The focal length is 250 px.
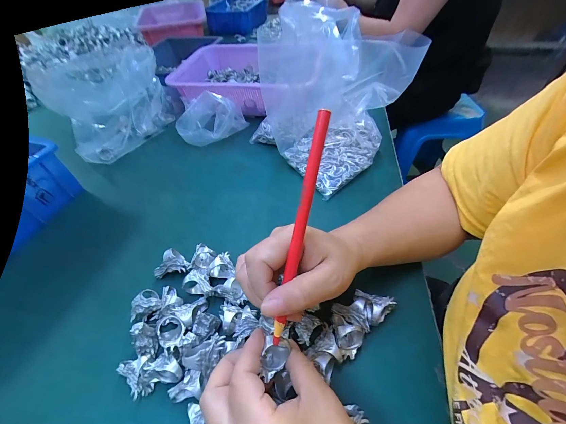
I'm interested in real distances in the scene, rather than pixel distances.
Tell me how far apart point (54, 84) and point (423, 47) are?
0.565m

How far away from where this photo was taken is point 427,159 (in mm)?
1198

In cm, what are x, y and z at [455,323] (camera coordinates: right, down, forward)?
(14.8, 9.6, 21.6)

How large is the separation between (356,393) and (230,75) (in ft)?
2.131

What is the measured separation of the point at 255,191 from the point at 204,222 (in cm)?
9.3

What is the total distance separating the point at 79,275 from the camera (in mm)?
324

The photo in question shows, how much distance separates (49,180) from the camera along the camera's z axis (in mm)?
376

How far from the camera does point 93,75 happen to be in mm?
734

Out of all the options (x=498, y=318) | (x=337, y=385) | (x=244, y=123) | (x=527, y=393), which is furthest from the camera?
(x=244, y=123)

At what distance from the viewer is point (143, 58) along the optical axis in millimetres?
511

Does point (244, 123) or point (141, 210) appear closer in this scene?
point (141, 210)

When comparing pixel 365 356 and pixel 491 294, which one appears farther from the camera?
pixel 365 356

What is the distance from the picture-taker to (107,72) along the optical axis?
741mm

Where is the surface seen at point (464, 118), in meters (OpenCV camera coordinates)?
(0.621, -0.320, 0.860)

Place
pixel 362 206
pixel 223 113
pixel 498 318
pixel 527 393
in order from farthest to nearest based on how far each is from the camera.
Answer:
pixel 223 113
pixel 362 206
pixel 498 318
pixel 527 393

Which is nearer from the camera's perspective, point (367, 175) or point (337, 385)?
point (337, 385)

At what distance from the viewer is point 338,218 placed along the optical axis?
0.351 meters

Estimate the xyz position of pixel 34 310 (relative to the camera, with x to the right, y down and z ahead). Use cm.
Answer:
(-29.2, 11.6, 29.6)

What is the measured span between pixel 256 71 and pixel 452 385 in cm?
65.3

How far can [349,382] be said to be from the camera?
8.94 inches

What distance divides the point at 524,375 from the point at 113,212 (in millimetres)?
490

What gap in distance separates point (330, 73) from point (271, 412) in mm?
384

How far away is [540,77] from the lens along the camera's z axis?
143.0 centimetres
